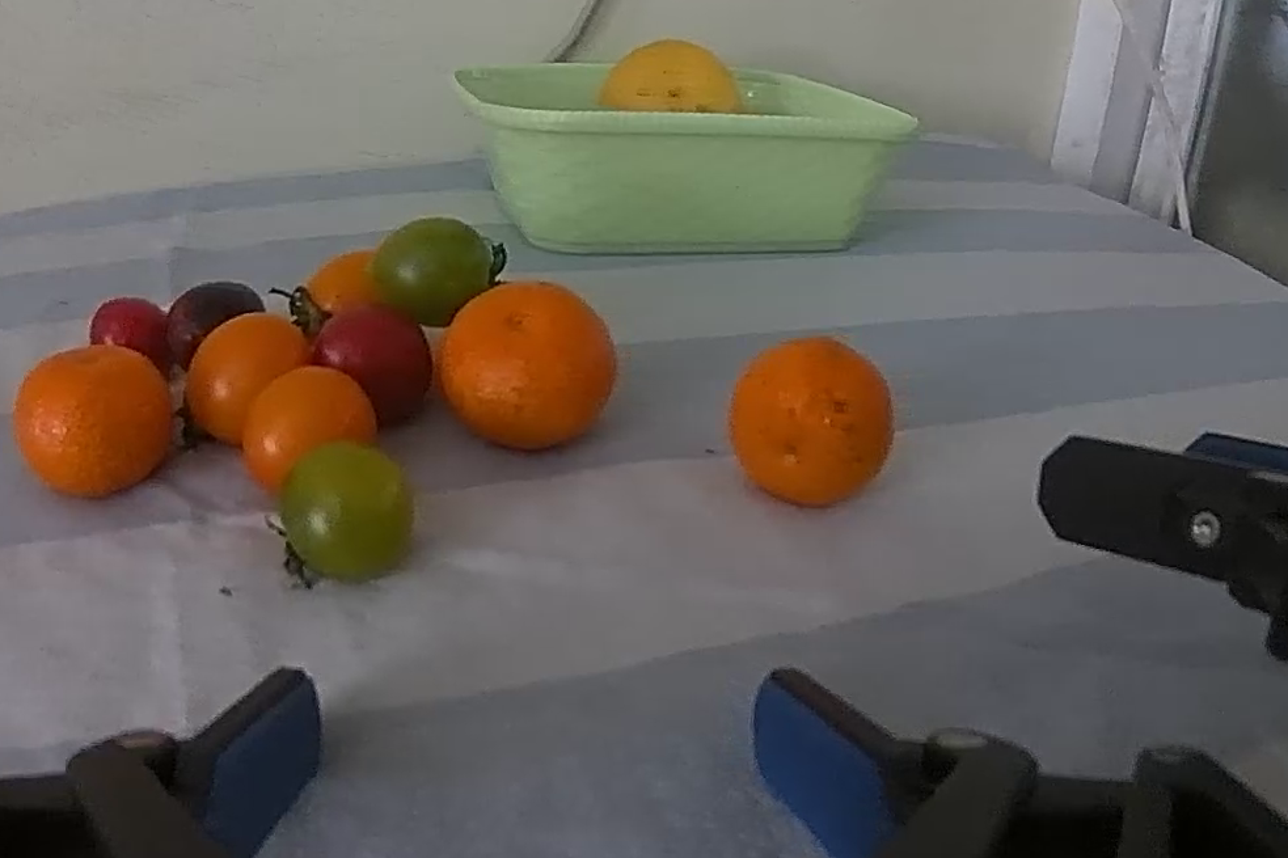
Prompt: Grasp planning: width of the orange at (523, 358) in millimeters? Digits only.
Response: 41

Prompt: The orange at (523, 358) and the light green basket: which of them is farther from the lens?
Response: light green basket

